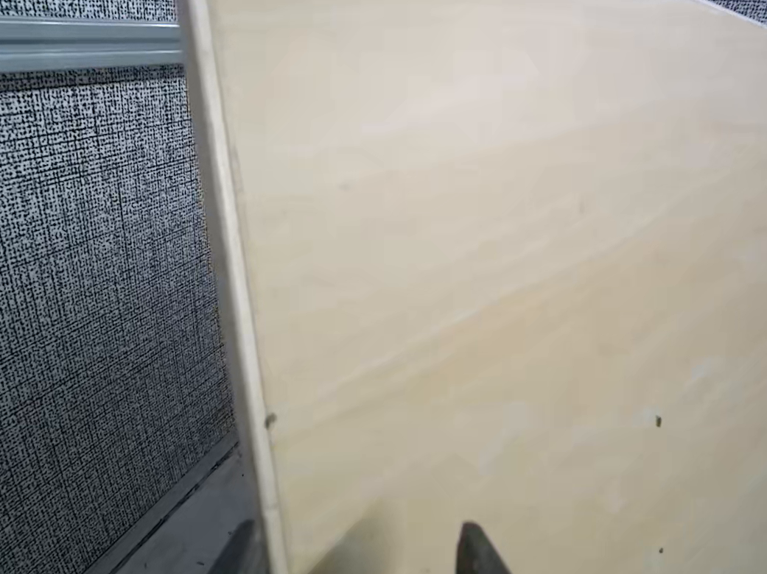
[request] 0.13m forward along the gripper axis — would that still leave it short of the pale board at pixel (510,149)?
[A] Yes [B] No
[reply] B
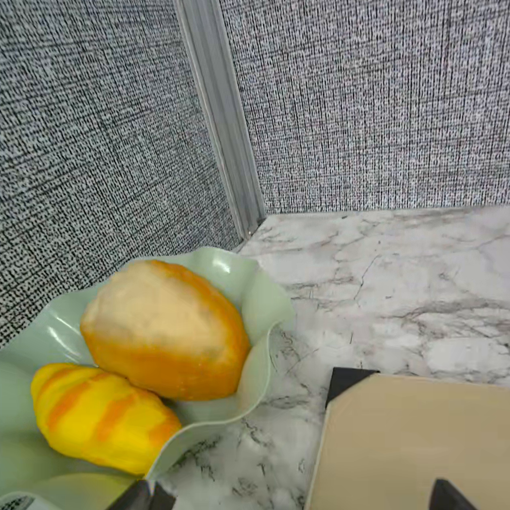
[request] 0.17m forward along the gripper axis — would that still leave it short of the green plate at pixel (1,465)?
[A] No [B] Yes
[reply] A
